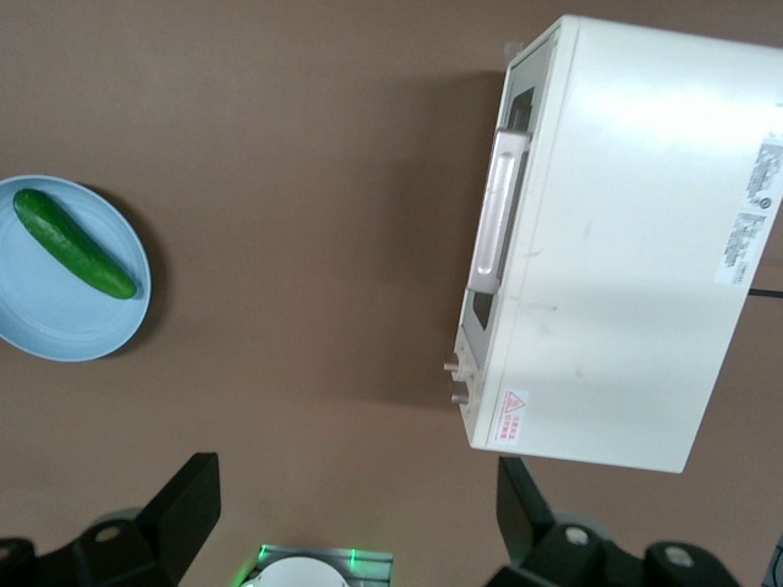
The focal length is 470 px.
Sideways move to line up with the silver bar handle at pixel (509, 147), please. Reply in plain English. Centering the tool tip on the silver bar handle at pixel (509, 147) calls for a sideways translation of 9.6 cm right.
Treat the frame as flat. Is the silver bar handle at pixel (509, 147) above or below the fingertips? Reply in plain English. In the frame, the silver bar handle at pixel (509, 147) is above the fingertips.
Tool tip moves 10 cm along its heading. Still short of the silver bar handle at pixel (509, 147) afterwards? Yes.
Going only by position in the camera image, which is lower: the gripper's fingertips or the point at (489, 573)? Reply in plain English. The point at (489, 573) is lower in the camera image.
